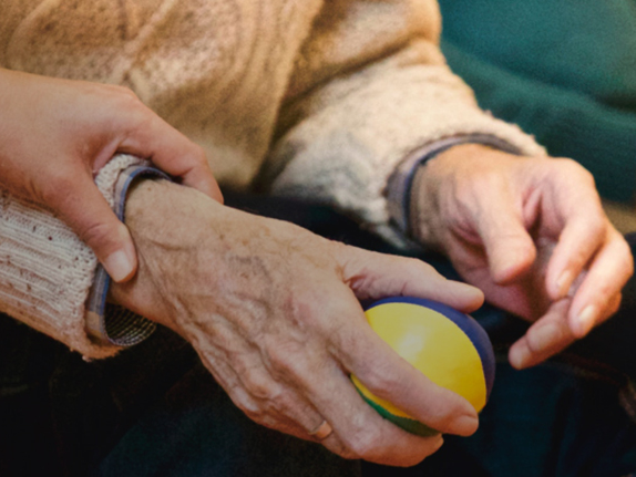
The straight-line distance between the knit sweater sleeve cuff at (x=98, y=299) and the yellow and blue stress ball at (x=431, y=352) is sixteen centimetres.
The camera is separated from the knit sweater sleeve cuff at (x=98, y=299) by thirty-nine centimetres.
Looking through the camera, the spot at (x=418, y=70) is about fifty-two centimetres away.
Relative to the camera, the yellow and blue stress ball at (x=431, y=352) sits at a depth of thirty-three centimetres.
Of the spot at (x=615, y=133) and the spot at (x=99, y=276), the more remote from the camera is the spot at (x=615, y=133).
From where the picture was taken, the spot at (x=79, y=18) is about thirty-nine centimetres away.
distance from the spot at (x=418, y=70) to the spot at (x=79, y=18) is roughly twenty-four centimetres
